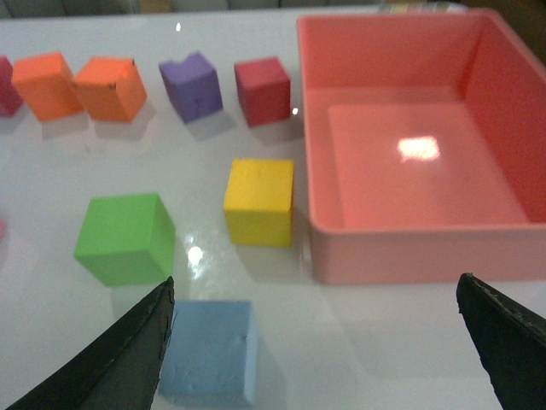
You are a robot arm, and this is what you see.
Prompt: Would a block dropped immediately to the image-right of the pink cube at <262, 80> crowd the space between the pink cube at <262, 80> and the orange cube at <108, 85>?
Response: no

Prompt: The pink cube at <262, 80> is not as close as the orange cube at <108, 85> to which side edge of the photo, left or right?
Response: left

